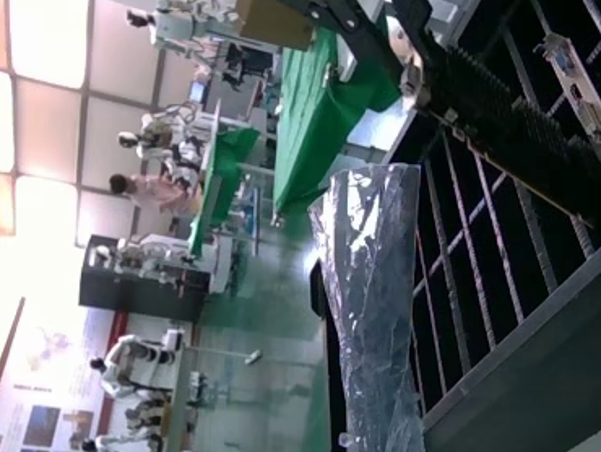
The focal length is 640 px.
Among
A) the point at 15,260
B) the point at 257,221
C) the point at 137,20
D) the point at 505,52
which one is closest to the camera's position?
the point at 505,52

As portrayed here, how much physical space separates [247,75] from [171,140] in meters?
0.990

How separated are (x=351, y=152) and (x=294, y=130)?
0.616 ft

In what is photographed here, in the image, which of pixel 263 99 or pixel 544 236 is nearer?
pixel 544 236

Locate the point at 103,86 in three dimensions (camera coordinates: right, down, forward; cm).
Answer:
(-210.3, -147.9, 712.3)

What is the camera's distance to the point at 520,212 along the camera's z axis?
0.497 m

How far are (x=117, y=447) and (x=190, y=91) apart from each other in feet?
12.747

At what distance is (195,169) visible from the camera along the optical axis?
20.262 feet

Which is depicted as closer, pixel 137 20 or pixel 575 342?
pixel 575 342

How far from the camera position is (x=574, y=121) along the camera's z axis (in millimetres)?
446

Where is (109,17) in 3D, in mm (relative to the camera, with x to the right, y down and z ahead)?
(-1851, -2030, 6520)

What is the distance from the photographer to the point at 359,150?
78.58 inches

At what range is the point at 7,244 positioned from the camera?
876.7cm

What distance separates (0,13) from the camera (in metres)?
6.544

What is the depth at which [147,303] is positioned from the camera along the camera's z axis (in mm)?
8059

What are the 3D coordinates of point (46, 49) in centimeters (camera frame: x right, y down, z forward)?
(-257.1, -178.1, 680.4)

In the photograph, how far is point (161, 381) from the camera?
15.618ft

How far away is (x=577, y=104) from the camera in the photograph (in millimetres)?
393

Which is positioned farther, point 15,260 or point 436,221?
point 15,260

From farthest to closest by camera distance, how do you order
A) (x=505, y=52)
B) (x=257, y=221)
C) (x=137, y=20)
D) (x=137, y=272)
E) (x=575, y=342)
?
(x=137, y=272) → (x=257, y=221) → (x=137, y=20) → (x=505, y=52) → (x=575, y=342)

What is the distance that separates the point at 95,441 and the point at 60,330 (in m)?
1.924

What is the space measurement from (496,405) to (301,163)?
149.2cm

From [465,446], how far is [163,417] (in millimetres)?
4605
